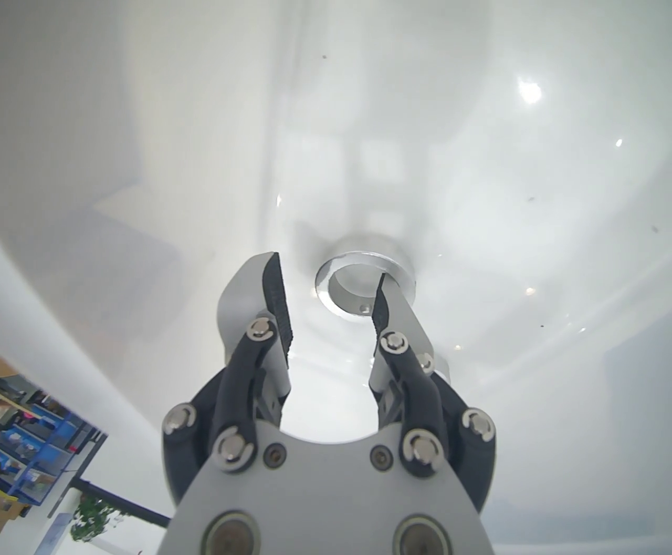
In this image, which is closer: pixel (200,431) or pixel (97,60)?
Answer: pixel (200,431)
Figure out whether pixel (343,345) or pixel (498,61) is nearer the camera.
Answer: pixel (498,61)
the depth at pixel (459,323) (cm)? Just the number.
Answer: 14.6
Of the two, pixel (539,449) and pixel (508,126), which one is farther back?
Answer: pixel (539,449)
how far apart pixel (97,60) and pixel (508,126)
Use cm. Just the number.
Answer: 16.4
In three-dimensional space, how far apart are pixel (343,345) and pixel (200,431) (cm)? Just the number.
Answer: 12.7
